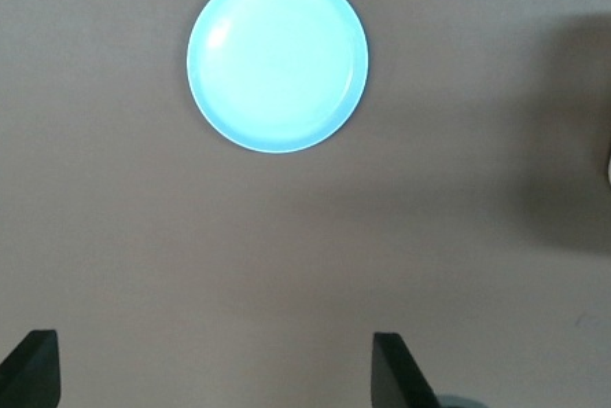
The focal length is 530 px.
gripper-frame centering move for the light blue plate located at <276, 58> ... 0.039 m to the right, then 0.135 m up
